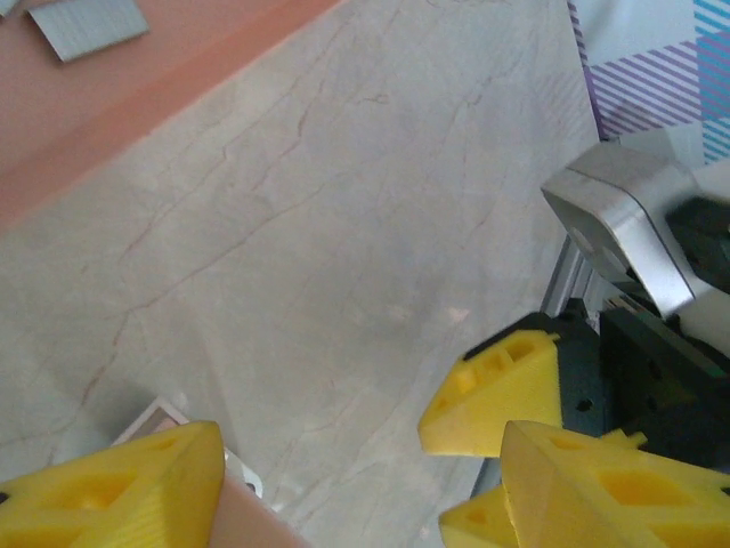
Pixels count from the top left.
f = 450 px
**Question:** how far is the grey staple strip at pixel (86, 24) off the gripper line vertically in the hand cam
Report lengths in cm. Reply in plain English.
**Answer:** The grey staple strip at pixel (86, 24) is 8 centimetres up.

**Question:** how far is the pink lid at pixel (233, 520) off the gripper line vertically in the hand cam
Report lengths in cm. Reply in plain English.
**Answer:** The pink lid at pixel (233, 520) is 1 centimetre down.

**Question:** how far is the salmon tray at pixel (126, 109) off the gripper line vertically in the hand cam
Report lengths in cm. Reply in plain English.
**Answer:** The salmon tray at pixel (126, 109) is 6 centimetres up.

**Question:** How far left or right of the fingertips is the salmon tray at pixel (126, 109)? Report lengths in cm. Reply in plain English.
**Answer:** 7 centimetres left, approximately.

